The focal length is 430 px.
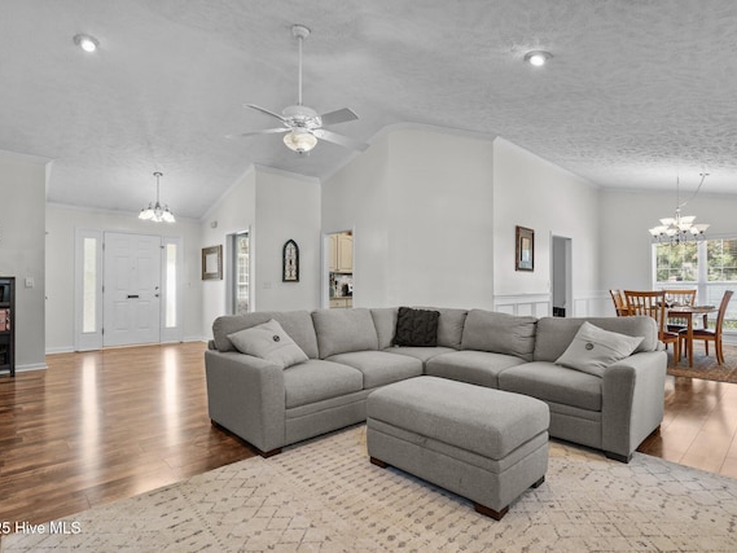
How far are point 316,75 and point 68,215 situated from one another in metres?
5.46

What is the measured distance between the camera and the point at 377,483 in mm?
2408

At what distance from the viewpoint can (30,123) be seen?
4.84 meters

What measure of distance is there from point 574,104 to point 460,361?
8.92 ft

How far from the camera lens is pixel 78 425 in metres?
3.46

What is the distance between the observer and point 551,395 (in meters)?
2.94

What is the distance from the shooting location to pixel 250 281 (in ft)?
21.2

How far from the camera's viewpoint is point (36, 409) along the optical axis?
12.7 feet

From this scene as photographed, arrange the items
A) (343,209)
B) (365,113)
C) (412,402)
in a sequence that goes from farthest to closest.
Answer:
(343,209) > (365,113) > (412,402)

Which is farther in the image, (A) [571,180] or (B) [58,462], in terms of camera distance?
(A) [571,180]

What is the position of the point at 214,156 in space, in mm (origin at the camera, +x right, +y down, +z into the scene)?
(-2140, -1677, 5963)

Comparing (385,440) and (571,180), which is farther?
(571,180)

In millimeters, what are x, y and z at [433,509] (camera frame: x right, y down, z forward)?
(327, 1171, 2131)

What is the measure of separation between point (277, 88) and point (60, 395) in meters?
3.83

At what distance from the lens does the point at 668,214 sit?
25.5ft

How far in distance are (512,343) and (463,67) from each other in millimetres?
2427

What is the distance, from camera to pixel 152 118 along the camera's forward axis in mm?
4895

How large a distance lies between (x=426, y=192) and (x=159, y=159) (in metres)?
3.65

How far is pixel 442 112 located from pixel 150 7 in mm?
2935

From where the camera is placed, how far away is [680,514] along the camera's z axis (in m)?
2.06

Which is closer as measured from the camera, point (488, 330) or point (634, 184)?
point (488, 330)

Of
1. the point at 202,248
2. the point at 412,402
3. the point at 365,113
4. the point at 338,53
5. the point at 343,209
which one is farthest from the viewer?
the point at 202,248

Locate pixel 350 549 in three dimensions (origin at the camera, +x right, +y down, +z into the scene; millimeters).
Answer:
(-76, 1176, 1832)
